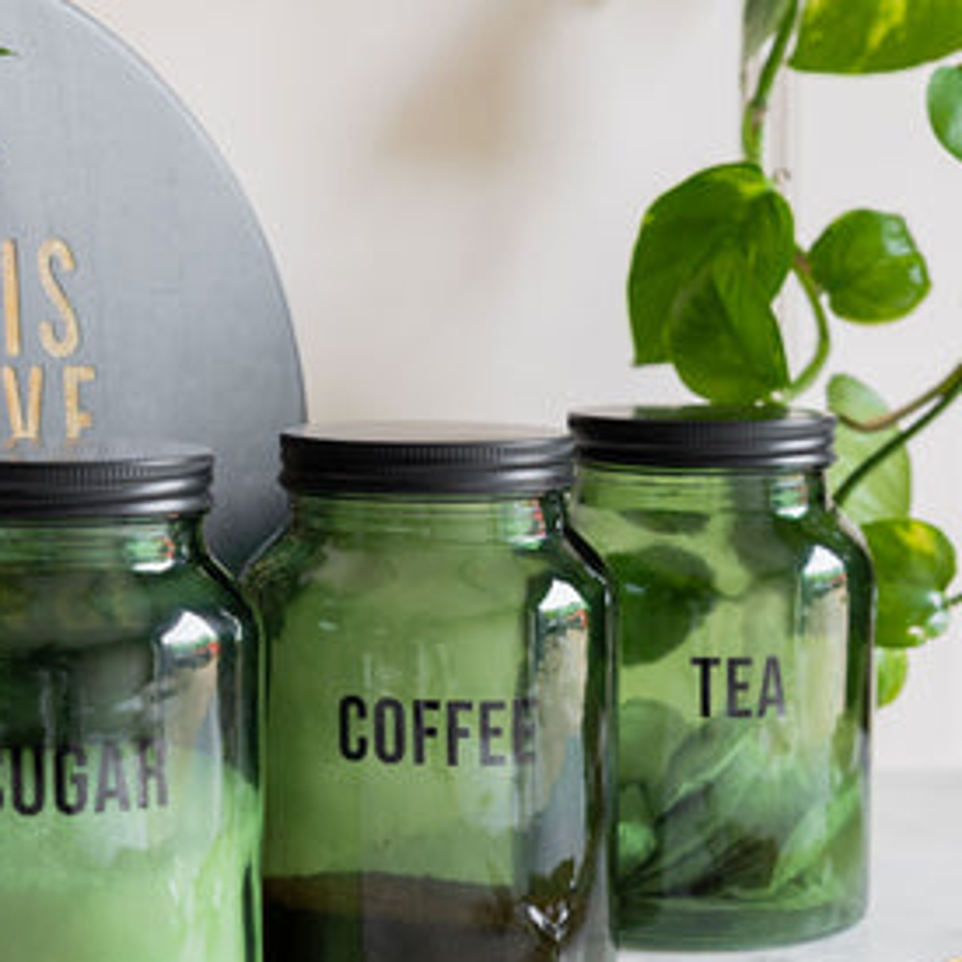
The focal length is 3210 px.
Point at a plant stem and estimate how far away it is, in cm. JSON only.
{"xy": [767, 89], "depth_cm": 107.6}
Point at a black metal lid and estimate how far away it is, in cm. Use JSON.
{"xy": [54, 481], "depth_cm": 82.3}
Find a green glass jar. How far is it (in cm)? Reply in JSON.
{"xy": [435, 725], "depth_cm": 87.5}
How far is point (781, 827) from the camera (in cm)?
94.8
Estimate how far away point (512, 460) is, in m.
0.88
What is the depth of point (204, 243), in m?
1.02
